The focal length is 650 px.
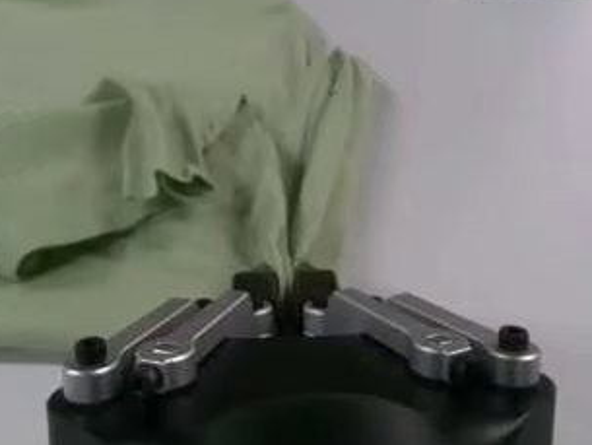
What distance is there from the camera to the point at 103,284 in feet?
0.832

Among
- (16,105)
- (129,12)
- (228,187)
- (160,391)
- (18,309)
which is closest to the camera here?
(160,391)

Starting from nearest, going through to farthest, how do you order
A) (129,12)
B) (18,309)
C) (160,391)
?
(160,391) < (18,309) < (129,12)

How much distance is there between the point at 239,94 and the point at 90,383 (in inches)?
7.92

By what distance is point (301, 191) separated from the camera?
0.883 feet

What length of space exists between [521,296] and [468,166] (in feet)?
0.282

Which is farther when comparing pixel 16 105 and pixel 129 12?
pixel 129 12

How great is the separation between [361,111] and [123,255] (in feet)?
0.448

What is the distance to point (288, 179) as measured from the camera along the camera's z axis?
0.277 meters

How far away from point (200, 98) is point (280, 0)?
0.511ft

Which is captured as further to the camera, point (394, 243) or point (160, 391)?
point (394, 243)

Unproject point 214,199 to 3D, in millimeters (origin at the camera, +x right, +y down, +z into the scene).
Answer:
(-34, -10, 268)

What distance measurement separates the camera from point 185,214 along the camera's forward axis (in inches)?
10.59

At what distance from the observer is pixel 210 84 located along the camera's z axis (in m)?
0.340

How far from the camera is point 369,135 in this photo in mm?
321

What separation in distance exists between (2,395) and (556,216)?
22.4cm

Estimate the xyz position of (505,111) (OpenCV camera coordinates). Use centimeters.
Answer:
(11.6, -6.1, 35.2)

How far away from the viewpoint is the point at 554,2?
0.498 metres

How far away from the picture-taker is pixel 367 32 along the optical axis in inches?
16.67

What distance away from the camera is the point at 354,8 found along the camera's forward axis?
0.454m

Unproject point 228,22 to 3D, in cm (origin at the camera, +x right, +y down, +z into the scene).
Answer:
(-4.4, -12.9, 41.0)

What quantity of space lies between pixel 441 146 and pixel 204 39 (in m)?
0.165

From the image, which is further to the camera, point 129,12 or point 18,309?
point 129,12
